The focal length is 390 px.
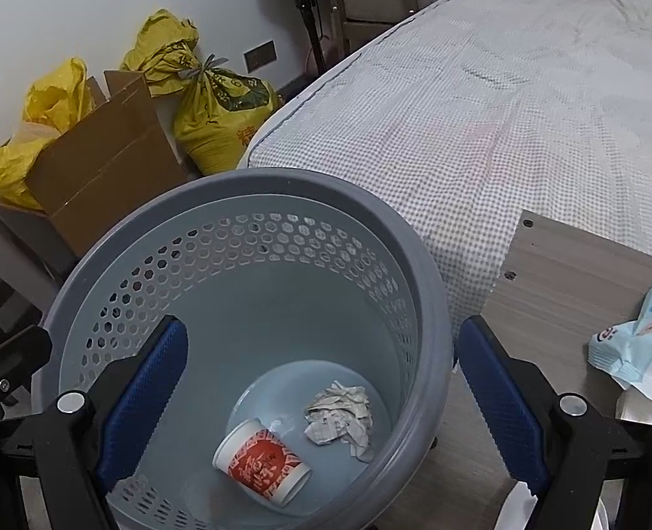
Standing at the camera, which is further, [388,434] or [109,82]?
[109,82]

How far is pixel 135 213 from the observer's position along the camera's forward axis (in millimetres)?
277

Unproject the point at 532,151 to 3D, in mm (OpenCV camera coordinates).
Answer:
(258, -136, 428)

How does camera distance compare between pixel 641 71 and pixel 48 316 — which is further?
pixel 641 71

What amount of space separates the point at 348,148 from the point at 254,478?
0.399m

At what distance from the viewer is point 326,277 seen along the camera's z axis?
32.9 centimetres

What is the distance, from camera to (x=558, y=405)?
69mm

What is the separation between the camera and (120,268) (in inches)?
11.06

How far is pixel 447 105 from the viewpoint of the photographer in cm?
51.9

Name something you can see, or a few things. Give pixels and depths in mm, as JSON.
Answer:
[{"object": "wooden table", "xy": [564, 277], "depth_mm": 218}, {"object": "red-and-white paper cup", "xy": [264, 459], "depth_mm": 340}, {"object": "crumpled paper ball", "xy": [341, 415], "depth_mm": 379}]

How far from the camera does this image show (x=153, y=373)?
8.9cm

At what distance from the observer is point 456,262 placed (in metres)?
0.383

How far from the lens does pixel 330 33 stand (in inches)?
50.56

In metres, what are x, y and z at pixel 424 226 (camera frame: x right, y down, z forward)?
(0.103, -0.039, 0.404)

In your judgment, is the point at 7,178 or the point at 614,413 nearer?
the point at 614,413

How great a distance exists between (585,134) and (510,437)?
524 mm

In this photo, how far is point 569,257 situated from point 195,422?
1.228ft

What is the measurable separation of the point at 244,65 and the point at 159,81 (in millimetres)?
468
